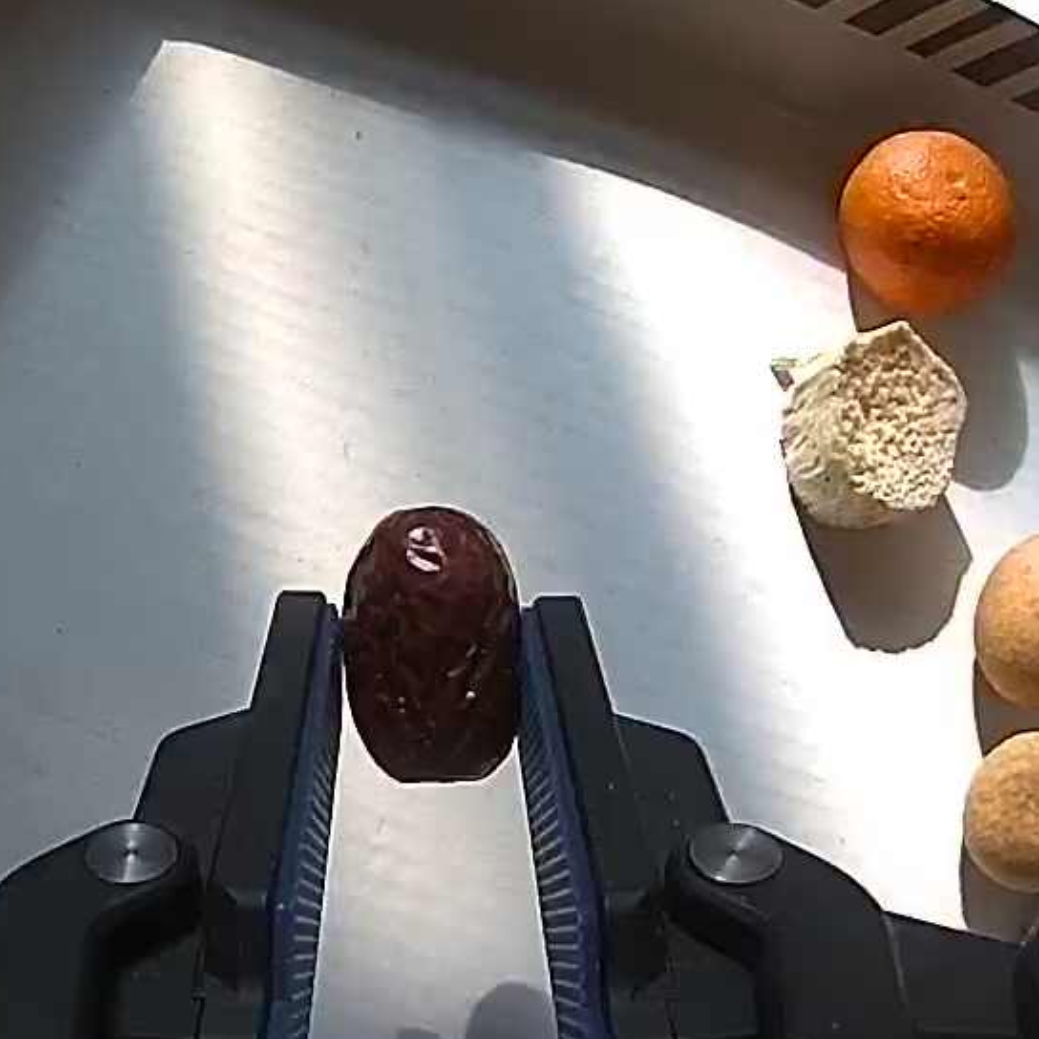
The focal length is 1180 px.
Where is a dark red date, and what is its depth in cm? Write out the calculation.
Position in the image: (430, 604)
Endpoints: (430, 507), (430, 780)
Size in the image = 780 - 507 = 273 px
Actual size ≈ 2.9 cm
Distance = focal length · actual size / size in the image = 1180 · 2.9 / 273 = 12.5 cm
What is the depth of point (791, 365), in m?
0.19
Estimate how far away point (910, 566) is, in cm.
17.6
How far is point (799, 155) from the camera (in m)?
0.20
